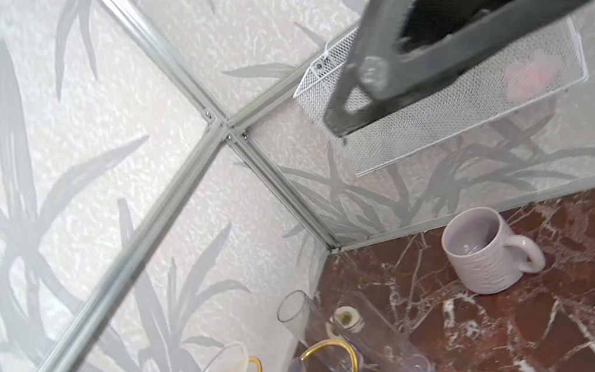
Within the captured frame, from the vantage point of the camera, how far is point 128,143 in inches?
28.44

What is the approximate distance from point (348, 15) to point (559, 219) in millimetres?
443

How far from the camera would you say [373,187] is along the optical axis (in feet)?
2.867

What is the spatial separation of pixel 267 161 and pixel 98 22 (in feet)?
1.342

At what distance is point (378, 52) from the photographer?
0.139 m

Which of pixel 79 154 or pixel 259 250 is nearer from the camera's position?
pixel 79 154

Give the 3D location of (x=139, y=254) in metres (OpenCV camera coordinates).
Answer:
(-0.259, 0.107, 0.632)

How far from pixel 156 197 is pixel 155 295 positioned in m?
0.171

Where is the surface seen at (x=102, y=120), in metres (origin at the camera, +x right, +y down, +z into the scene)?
(-0.343, -0.103, 0.702)

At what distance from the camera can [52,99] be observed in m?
0.653

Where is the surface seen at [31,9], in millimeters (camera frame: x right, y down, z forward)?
(-436, -265, 672)

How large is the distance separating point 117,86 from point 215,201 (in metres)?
0.269

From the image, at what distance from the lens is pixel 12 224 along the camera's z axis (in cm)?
55.7

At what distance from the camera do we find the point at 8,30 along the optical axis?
637 millimetres

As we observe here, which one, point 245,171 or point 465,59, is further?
point 245,171

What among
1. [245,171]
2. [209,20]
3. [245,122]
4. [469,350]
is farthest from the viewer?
[245,171]

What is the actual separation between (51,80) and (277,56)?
0.381m

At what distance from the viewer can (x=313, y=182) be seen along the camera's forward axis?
0.925 meters

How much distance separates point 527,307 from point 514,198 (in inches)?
10.00

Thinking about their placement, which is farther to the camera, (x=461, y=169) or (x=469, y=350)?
(x=461, y=169)

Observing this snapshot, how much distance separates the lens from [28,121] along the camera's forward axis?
0.617 meters

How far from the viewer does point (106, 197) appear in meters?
0.665

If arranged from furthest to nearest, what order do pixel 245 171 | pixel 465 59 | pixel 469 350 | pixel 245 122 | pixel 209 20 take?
pixel 245 171 > pixel 245 122 > pixel 209 20 > pixel 469 350 > pixel 465 59
